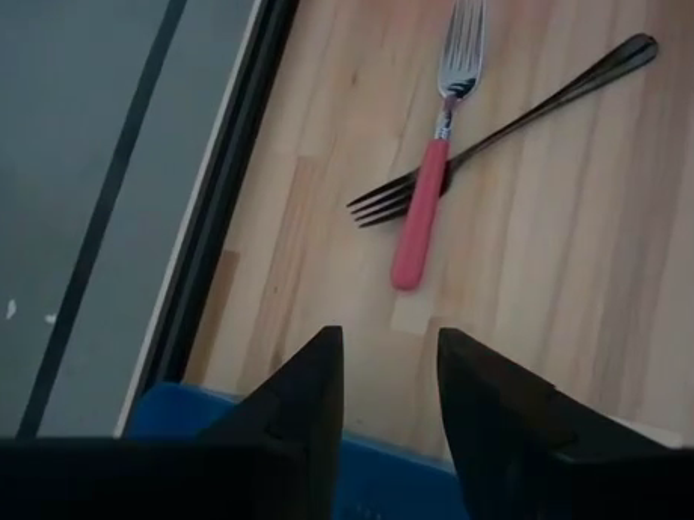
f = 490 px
If the hand keeps moving straight where it points, how far until the fingertips are level with the dark fork? [m] Roughly is fine. Answer in a sentence.
Answer:
The forward offset of the dark fork from the gripper's fingertips along the approach axis is 0.21 m.
